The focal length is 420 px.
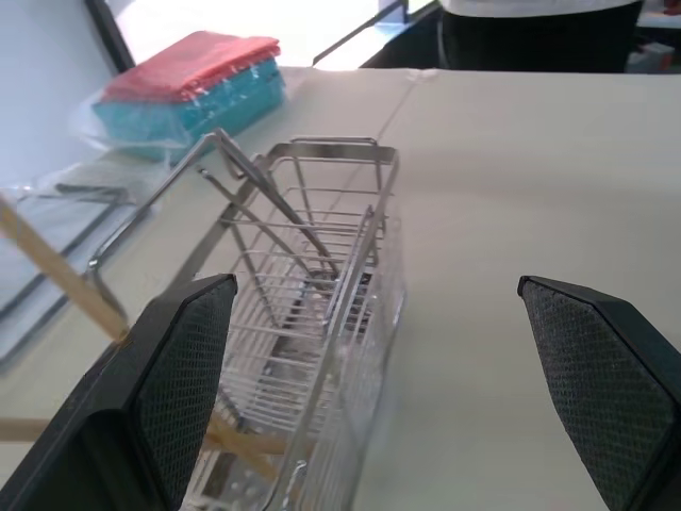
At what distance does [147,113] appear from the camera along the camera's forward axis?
54.9 centimetres

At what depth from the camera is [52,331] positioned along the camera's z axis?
414 millimetres

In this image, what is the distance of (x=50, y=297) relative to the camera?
17.53 inches

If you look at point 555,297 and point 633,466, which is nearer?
point 633,466

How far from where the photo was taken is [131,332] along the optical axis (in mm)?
69

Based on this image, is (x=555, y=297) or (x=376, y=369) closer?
(x=555, y=297)

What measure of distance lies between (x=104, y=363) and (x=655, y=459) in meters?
0.083

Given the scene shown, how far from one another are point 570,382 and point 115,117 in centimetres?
65.4

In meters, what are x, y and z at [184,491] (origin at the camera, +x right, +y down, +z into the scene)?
(-0.027, 0.040, 0.070)

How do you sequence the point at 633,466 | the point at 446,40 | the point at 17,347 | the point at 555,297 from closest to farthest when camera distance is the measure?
the point at 633,466, the point at 555,297, the point at 17,347, the point at 446,40

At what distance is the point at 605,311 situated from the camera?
7.5 centimetres

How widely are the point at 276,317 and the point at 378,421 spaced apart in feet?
0.350

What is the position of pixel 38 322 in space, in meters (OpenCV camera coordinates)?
(-0.309, 0.067, 0.424)

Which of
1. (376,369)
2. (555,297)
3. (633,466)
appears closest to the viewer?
(633,466)

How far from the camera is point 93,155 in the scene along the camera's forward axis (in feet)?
2.065

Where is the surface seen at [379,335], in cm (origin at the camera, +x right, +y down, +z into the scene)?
(2.6, 5.5, 29.2)

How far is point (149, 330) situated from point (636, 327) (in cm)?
8.2

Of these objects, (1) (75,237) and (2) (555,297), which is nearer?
(2) (555,297)

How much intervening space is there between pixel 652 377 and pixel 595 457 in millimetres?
22

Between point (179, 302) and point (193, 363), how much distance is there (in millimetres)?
11

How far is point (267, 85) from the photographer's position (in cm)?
61.9

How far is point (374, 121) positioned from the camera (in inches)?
22.66

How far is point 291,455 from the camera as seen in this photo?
14.4 centimetres
